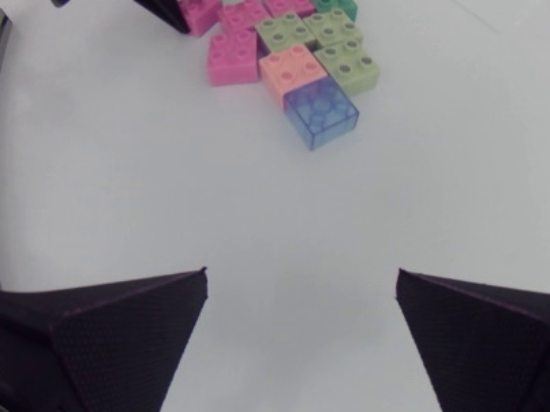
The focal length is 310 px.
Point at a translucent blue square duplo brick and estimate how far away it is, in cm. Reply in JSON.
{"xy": [322, 113], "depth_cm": 16.6}
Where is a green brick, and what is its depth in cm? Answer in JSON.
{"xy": [350, 64], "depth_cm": 17.5}
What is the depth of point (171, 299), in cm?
7.7
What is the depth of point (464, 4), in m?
0.232
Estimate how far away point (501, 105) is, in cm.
19.7
